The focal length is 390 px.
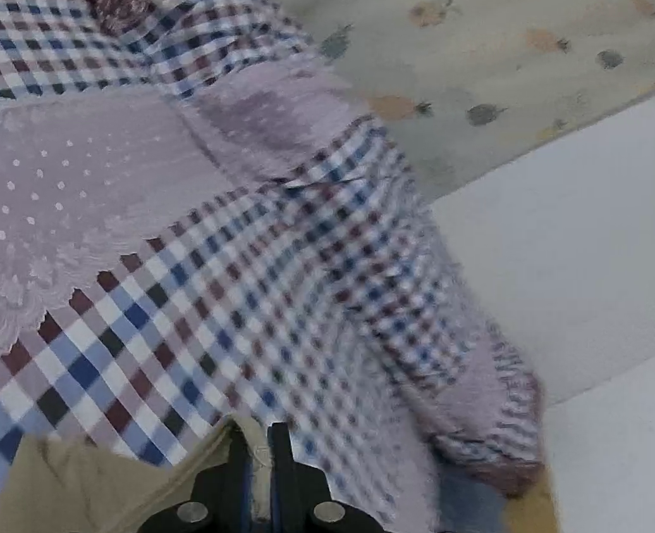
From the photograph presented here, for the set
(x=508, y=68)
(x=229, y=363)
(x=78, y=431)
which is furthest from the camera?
(x=508, y=68)

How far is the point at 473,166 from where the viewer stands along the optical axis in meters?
1.188

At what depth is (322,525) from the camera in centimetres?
6.6

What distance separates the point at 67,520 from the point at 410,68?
4.200ft

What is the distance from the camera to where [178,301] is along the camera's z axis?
0.419 m

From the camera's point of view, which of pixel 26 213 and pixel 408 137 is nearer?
pixel 26 213

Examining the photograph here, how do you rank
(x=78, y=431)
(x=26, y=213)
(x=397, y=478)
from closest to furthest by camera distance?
1. (x=78, y=431)
2. (x=26, y=213)
3. (x=397, y=478)

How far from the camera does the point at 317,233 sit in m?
0.795

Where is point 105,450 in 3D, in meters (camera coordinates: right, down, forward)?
(-0.168, 0.138, 0.238)

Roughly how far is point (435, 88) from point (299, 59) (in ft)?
1.602

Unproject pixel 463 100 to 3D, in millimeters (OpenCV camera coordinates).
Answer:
(444, -533, 1103)

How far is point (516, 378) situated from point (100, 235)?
1.246 meters

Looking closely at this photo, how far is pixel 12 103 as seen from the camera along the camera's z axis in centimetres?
29.9

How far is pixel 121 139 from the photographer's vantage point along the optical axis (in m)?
0.452

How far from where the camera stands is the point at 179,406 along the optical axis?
344 millimetres

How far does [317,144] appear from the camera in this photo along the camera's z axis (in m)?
0.719

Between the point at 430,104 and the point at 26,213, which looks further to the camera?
the point at 430,104

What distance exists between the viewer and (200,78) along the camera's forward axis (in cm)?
64.7

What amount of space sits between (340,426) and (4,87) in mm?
699

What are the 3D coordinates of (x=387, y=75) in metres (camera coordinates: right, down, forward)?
(0.206, -0.596, 1.104)

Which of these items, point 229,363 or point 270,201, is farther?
point 270,201

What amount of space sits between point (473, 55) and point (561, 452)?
1.479 m

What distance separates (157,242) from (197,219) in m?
0.100
